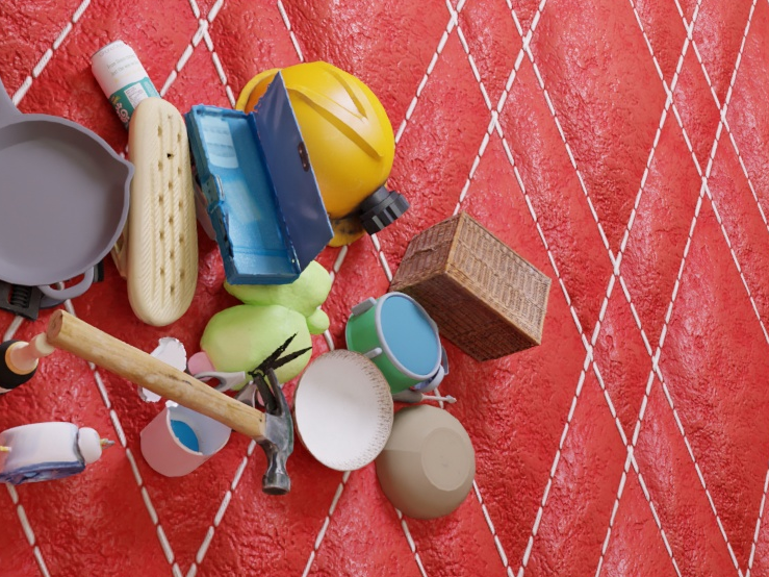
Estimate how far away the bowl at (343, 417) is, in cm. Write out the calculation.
Opposite edges: (341, 348), (341, 471)
True size: about 15.0 cm
Size in the image = 471 - 348 = 123 px
Focal length: about 950 px
Depth = focal length * true size / size in the image = 950 * 15.0 / 123 = 115.9 cm
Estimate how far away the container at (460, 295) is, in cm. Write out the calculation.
Opposite edges: (411, 239), (541, 342)
True size: about 22.6 cm
Size in the image = sqrt((541 - 411)^2 + (342 - 239)^2) = 166 px
Depth = focal length * true size / size in the image = 950 * 22.6 / 166 = 129.3 cm
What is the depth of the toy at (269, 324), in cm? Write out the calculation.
Opposite edges: (315, 261), (249, 404)
True size: about 18.6 cm
Size in the image = sqrt((315 - 249)^2 + (404 - 261)^2) = 157 px
Depth = focal length * true size / size in the image = 950 * 18.6 / 157 = 112.5 cm
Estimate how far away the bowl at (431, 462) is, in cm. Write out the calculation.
Opposite edges: (425, 404), (425, 519)
True size: about 15.0 cm
Size in the image = 519 - 404 = 115 px
Depth = focal length * true size / size in the image = 950 * 15.0 / 115 = 123.9 cm
